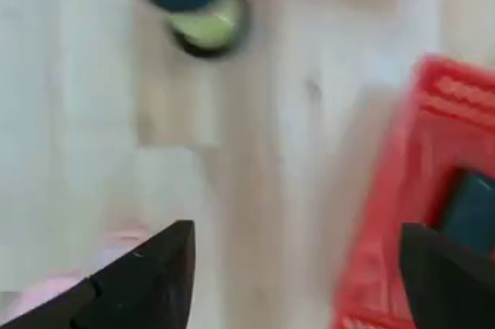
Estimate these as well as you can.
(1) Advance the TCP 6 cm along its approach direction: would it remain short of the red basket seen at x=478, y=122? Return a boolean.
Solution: True
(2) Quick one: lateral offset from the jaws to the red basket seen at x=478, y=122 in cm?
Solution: Right by 11.2 cm
